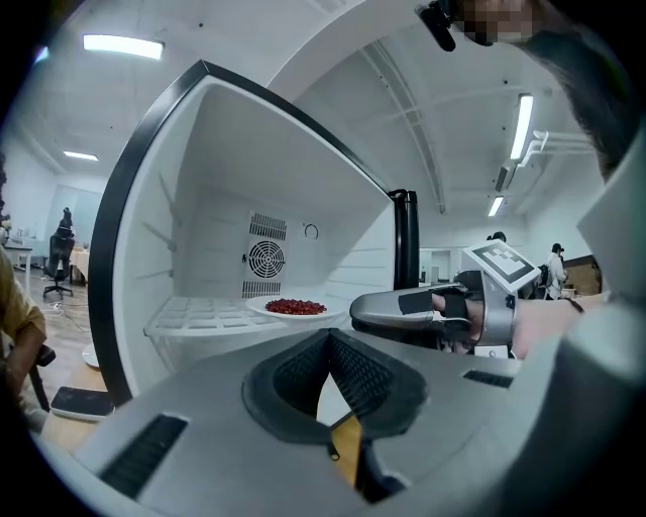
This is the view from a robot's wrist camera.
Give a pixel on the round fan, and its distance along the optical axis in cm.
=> x=265, y=260, 32.2 centimetres
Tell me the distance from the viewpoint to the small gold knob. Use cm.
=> Small gold knob not found
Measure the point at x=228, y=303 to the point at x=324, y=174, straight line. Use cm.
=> 26.9
